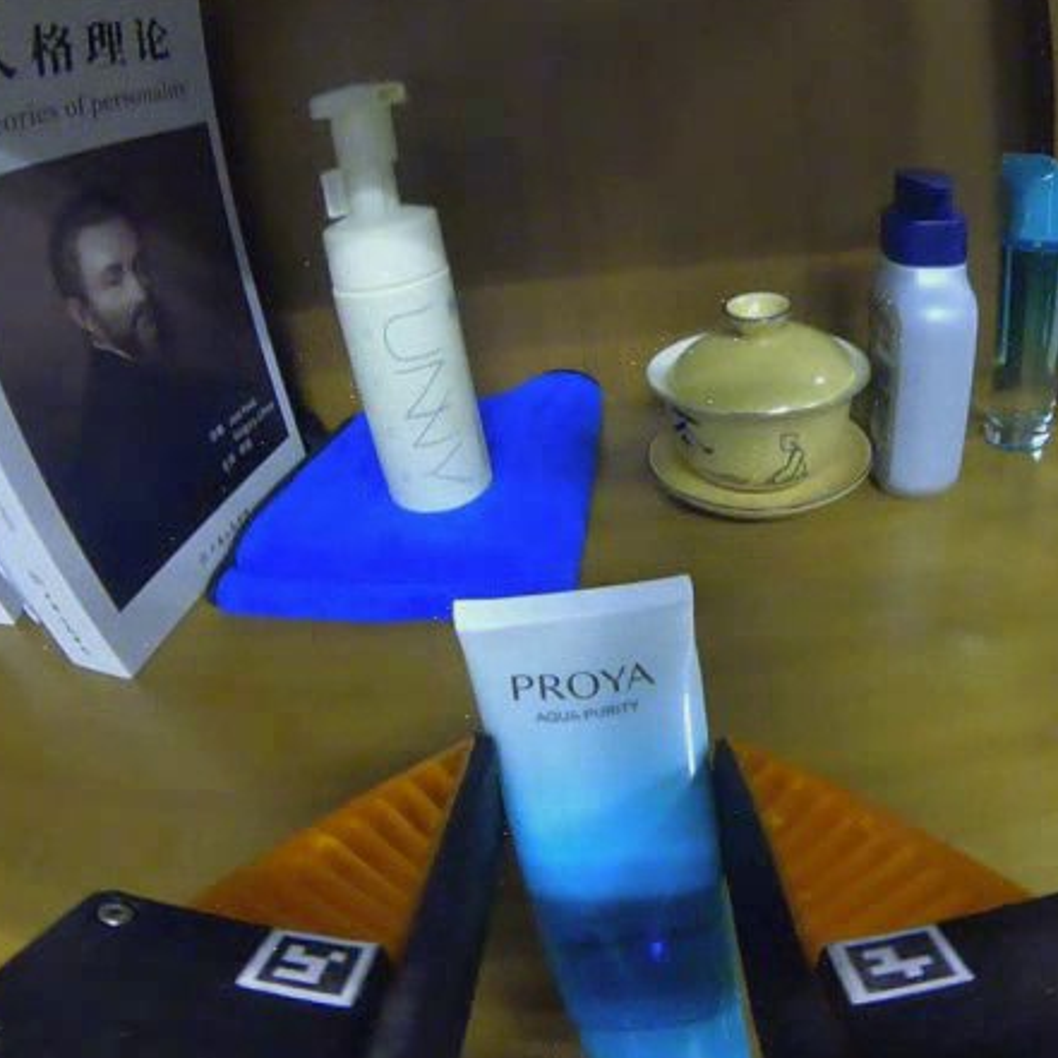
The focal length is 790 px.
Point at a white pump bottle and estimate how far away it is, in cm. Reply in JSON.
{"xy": [404, 327], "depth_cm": 26.4}
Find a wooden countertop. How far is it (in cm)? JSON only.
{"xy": [1037, 672], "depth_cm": 20.2}
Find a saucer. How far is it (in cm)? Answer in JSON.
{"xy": [759, 505], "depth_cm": 28.1}
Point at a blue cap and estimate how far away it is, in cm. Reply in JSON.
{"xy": [924, 221], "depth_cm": 24.7}
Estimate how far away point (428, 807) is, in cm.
11.2
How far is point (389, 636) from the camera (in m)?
0.25
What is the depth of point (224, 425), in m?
0.31
